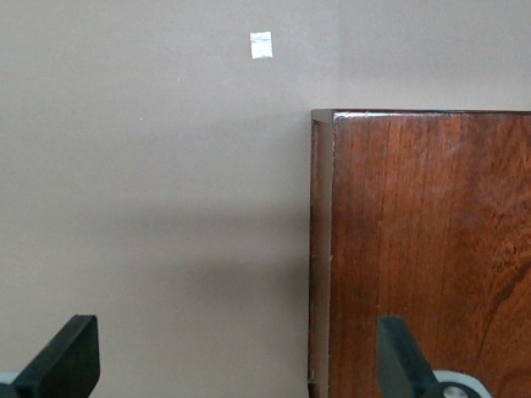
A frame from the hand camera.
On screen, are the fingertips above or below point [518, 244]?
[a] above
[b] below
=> b
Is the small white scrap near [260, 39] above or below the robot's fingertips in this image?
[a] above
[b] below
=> a
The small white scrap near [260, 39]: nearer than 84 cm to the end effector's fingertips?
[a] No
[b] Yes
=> b
